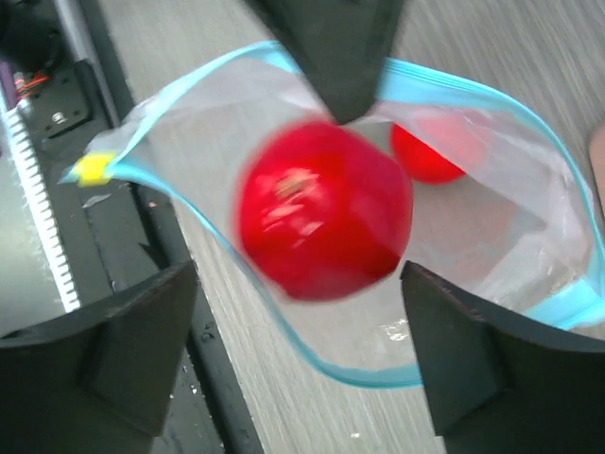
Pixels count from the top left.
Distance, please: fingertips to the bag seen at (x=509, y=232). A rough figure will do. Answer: The fingertips are 26 cm from the bag seen at (x=509, y=232).
